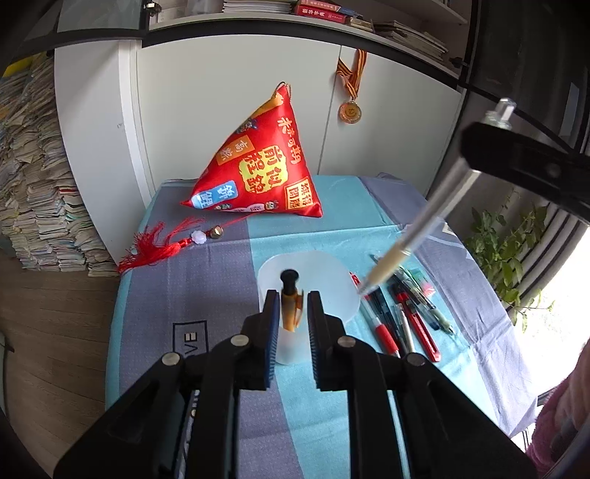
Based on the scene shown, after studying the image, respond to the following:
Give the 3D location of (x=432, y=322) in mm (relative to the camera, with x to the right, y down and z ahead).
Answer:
(178, 108, 244)

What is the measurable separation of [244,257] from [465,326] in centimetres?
33.0

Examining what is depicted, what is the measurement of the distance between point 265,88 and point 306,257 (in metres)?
0.50

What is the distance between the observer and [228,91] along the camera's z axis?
454mm

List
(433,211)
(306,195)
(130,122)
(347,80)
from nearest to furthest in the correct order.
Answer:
(433,211), (306,195), (130,122), (347,80)

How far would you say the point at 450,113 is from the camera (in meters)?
0.60

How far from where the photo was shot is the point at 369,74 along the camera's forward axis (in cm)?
48.5

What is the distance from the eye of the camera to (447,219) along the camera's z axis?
0.82m

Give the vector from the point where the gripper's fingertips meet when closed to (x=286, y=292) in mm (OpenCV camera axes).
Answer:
(-5, -8, -15)

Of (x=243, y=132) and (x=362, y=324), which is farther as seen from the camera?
(x=243, y=132)

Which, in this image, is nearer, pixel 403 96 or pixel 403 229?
pixel 403 229

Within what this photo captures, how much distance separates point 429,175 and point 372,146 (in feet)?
1.13

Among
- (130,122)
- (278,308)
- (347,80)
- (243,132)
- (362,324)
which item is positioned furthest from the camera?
(347,80)

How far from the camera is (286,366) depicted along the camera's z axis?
197mm

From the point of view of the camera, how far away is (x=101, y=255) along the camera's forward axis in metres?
0.70

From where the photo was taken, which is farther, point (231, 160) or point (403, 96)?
point (403, 96)

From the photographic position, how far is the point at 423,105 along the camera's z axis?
570 mm

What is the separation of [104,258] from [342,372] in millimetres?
1059

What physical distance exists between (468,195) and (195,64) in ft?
3.32

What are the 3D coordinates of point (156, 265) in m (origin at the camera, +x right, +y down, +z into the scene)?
(-0.183, 0.032, 0.255)

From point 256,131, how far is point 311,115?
14.34 inches

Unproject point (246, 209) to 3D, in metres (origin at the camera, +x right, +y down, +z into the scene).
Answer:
(-0.070, -0.045, 0.311)

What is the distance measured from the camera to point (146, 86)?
0.37m

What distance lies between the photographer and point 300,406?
16.8 cm

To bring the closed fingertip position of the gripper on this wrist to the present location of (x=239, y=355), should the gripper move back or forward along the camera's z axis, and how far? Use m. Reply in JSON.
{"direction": "back", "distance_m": 0.062}

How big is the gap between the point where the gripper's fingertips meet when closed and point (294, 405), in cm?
12.3

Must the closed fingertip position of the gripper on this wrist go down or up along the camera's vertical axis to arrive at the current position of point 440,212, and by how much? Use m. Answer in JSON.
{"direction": "up", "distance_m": 0.047}
